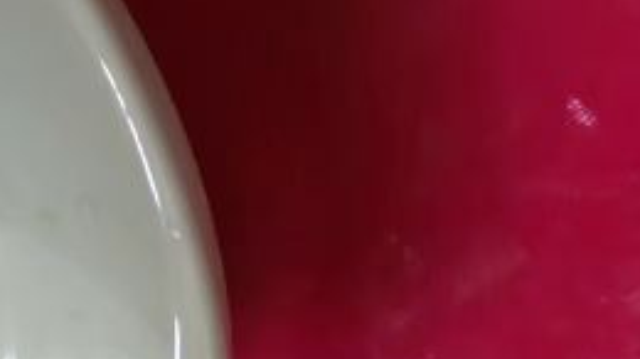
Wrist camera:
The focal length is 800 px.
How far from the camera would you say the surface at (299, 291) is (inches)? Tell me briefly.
The surface at (299, 291) is at a depth of 4.1 inches.
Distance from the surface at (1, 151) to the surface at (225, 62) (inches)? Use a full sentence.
Measured point to point, the surface at (225, 62) and the surface at (1, 151) are 1.4 inches apart.
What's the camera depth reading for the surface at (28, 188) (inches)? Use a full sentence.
Judging by eye, the surface at (28, 188) is 4.2 inches from the camera.
